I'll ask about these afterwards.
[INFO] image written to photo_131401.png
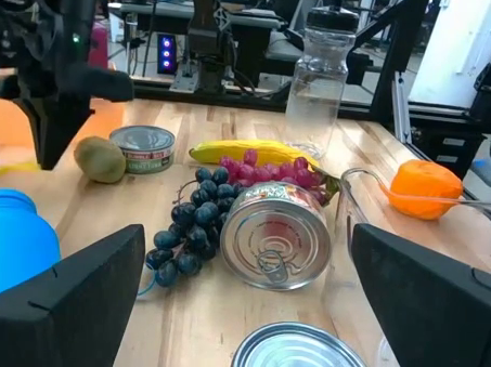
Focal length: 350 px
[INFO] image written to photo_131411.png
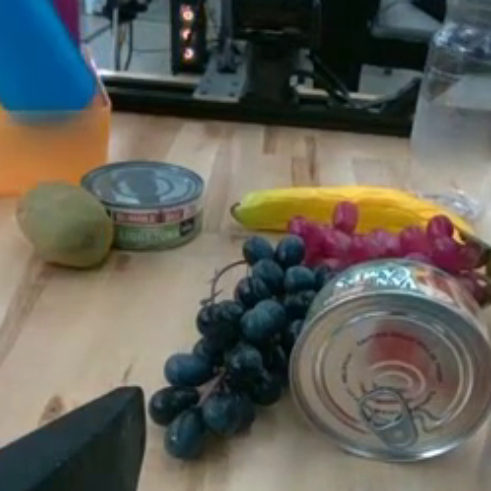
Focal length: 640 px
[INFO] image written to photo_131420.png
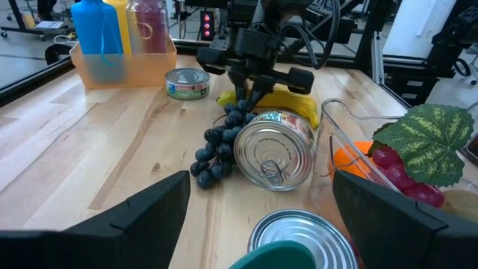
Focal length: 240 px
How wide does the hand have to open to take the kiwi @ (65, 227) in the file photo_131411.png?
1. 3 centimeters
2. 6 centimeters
2. 6 centimeters
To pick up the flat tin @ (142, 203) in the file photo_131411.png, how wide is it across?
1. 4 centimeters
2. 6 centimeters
2. 6 centimeters
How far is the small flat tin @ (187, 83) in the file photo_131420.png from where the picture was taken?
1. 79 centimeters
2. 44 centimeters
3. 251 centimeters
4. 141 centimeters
2. 44 centimeters
